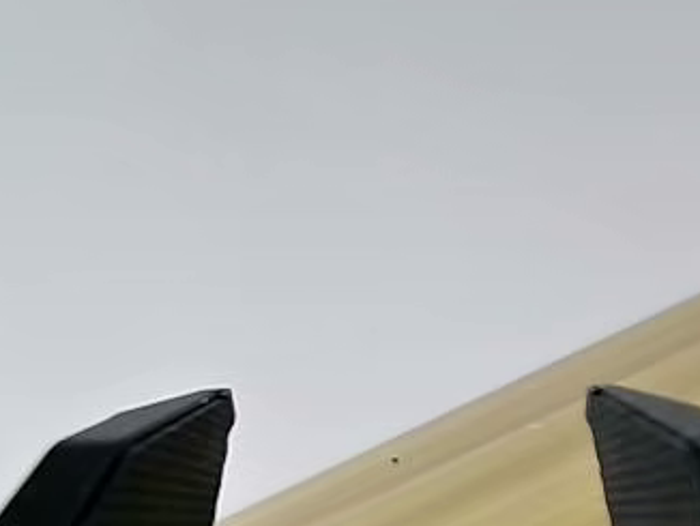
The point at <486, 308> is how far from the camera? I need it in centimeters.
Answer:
51.6 centimeters
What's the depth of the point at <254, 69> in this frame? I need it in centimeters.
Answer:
48.3 centimeters
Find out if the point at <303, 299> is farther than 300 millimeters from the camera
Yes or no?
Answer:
yes
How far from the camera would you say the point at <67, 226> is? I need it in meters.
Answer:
0.468 meters
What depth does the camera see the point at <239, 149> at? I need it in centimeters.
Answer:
48.3 centimeters
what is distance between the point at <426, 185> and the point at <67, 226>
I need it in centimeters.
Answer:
25.8 centimeters
